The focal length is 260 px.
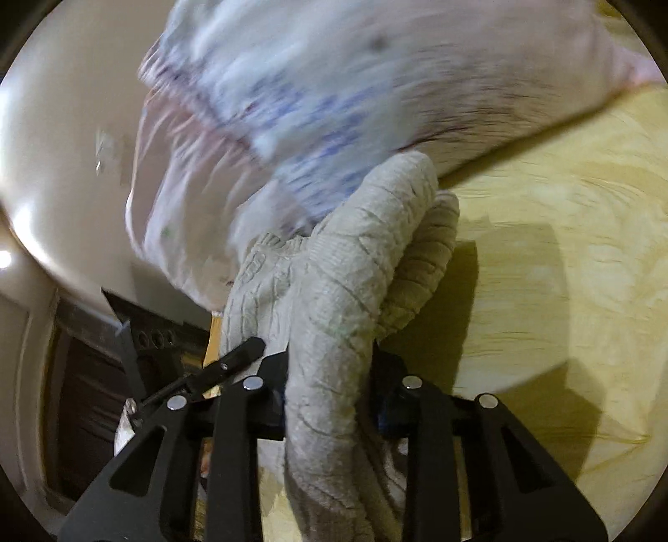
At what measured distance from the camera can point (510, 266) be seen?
0.439ft

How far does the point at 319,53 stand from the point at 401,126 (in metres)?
0.077

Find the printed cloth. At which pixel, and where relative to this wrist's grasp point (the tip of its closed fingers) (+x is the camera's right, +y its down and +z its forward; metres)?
(301, 109), offset (-0.026, -0.161, 0.037)

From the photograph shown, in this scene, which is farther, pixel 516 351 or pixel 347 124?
pixel 347 124

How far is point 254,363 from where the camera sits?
19.2 centimetres

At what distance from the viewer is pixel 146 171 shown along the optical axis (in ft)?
0.928

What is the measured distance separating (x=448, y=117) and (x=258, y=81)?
150 mm

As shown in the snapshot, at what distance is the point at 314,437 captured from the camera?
6.7 cm

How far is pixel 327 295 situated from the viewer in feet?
0.277

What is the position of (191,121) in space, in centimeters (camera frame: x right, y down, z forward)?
(-17.6, -18.8, 24.2)

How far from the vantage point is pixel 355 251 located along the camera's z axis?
8.8 cm

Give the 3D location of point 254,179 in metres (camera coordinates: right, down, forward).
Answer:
(-0.098, -0.116, 0.295)

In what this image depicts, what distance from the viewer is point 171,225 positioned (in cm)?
33.8

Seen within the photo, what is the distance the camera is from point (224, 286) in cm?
46.4

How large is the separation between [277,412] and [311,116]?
7.45 inches

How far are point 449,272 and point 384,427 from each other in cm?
13.3

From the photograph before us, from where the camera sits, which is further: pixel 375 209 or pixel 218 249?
pixel 218 249

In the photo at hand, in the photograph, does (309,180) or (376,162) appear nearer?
(376,162)
